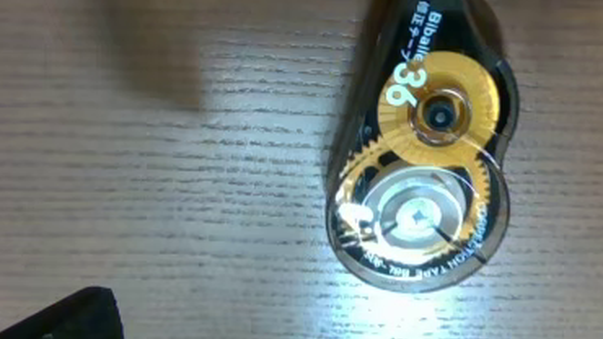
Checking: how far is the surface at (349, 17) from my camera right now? 12.2 cm
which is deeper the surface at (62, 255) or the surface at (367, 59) The surface at (62, 255)
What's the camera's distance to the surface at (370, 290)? 16.0 cm
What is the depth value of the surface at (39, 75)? 13.3 cm
